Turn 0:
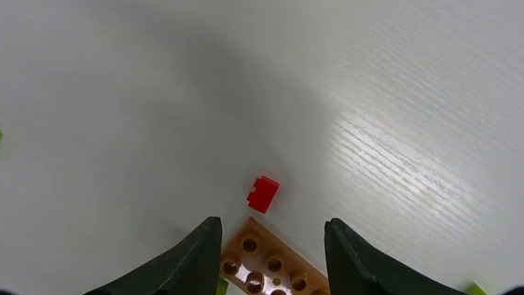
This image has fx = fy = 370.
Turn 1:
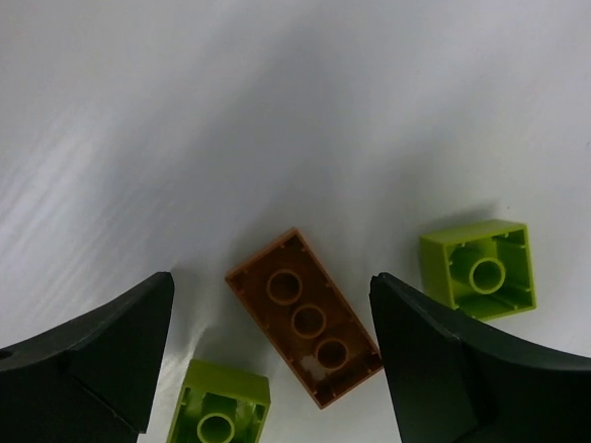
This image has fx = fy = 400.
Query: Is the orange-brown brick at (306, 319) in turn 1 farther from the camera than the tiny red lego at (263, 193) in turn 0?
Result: no
